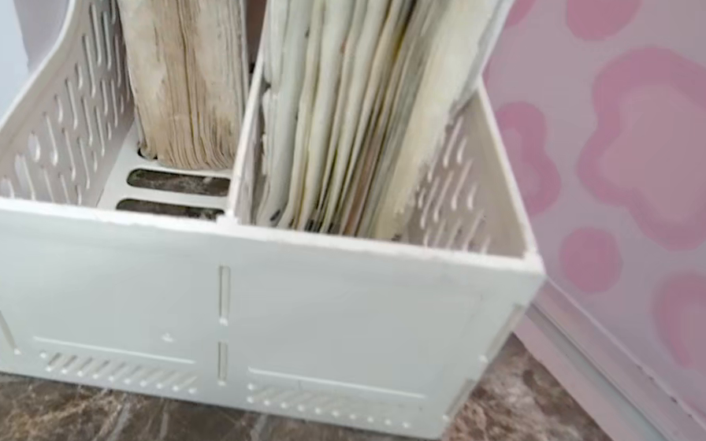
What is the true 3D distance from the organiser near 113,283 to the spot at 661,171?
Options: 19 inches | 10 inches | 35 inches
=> 10 inches
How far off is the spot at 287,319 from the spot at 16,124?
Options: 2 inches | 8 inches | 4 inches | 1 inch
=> 4 inches
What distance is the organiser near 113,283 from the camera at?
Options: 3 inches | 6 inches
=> 6 inches
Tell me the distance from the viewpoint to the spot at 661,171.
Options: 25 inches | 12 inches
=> 12 inches
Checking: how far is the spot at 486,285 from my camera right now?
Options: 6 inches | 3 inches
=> 6 inches
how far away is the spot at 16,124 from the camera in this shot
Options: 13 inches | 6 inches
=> 6 inches
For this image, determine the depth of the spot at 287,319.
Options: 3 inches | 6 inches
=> 6 inches
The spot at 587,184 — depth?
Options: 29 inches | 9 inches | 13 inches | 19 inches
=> 13 inches
